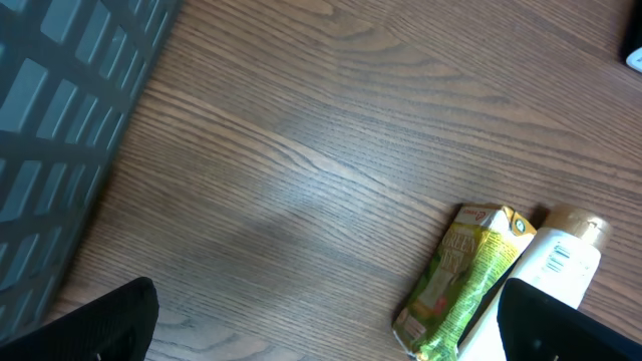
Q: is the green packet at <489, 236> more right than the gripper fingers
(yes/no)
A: yes
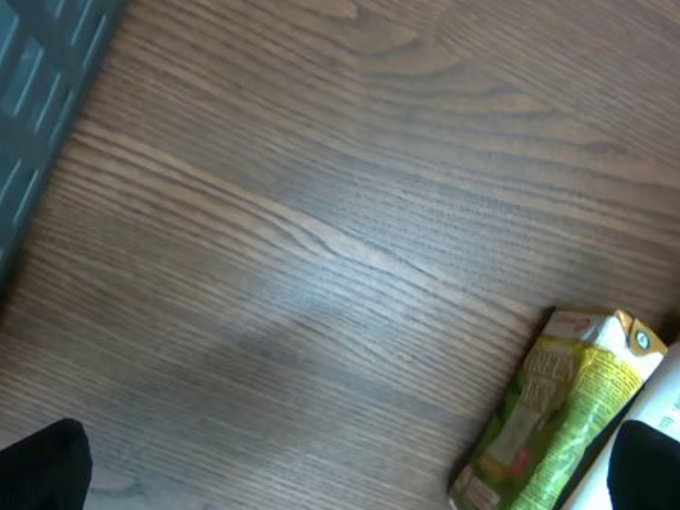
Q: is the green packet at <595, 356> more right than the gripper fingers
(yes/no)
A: yes
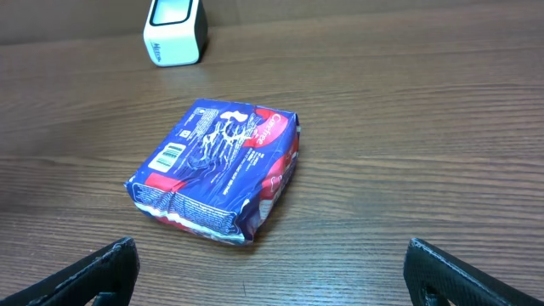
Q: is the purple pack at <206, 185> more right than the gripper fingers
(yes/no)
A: no
